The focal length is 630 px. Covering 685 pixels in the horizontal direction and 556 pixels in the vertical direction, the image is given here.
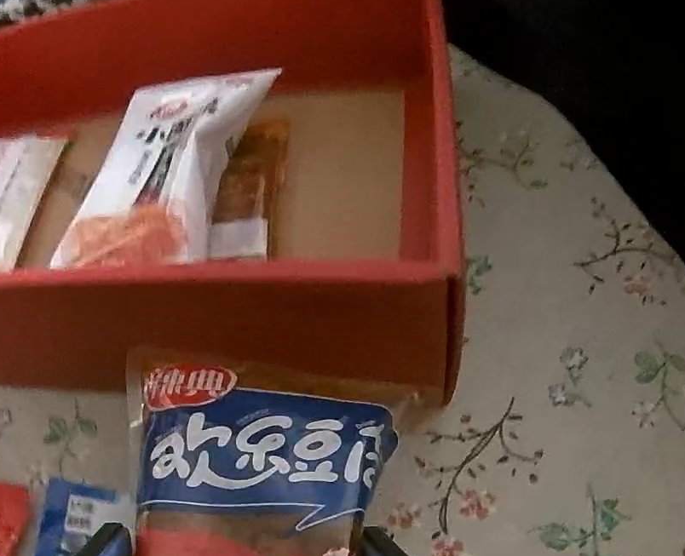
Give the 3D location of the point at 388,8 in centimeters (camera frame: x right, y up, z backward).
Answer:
(2.4, 12.5, -27.7)

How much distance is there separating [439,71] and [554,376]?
0.11 m

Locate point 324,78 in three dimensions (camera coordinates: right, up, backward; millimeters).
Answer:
(-7, 100, -307)

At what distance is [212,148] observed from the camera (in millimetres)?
249

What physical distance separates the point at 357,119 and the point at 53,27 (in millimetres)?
165

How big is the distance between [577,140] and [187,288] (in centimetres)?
19.8

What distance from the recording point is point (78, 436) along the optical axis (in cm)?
21.0

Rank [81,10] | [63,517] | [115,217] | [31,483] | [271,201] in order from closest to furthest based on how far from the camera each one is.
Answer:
[63,517], [31,483], [115,217], [271,201], [81,10]

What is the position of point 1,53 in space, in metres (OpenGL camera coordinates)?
(-0.181, 0.134, -0.302)

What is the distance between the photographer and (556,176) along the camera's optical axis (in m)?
0.26

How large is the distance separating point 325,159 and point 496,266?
0.09 meters

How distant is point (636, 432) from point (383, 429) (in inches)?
4.22

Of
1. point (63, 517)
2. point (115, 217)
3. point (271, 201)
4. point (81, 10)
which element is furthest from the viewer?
point (81, 10)

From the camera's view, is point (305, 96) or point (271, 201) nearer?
point (271, 201)

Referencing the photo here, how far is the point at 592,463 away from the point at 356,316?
0.313 feet

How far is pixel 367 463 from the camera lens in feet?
0.43

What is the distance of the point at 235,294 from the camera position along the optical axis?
0.515 ft

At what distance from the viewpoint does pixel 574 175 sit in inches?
10.24

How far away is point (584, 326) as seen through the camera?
0.22 meters

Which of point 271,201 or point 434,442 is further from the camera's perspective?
point 271,201

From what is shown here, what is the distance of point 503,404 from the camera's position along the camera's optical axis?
0.667ft

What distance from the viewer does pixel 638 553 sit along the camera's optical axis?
0.557 feet
